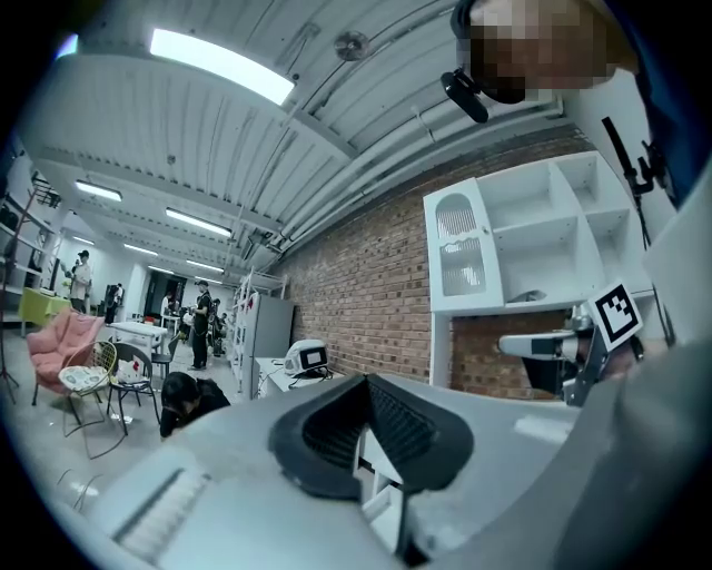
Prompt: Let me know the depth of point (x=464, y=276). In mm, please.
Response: 632 millimetres.

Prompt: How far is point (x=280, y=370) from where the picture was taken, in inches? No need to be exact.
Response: 51 inches.

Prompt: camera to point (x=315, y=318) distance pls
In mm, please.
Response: 1939 millimetres.

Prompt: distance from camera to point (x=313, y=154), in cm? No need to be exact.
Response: 146 centimetres.

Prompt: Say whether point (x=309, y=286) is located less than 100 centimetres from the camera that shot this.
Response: No.

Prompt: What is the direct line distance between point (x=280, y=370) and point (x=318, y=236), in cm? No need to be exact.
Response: 181 centimetres.

